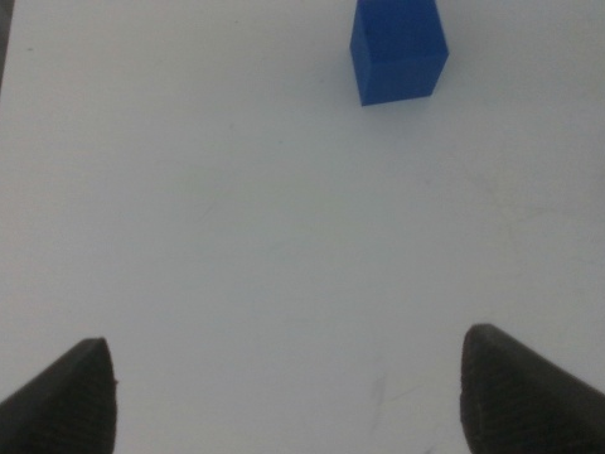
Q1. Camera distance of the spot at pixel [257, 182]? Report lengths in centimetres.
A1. About 39.2 cm.

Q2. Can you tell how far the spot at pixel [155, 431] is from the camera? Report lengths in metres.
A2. 0.344 m.

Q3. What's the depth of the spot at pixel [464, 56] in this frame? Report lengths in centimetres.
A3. I'd estimate 42.3 cm.

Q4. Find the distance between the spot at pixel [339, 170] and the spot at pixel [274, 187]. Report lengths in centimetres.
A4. About 4.7 cm.

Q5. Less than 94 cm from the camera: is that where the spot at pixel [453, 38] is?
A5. Yes.

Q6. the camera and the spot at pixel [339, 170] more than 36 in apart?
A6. No.

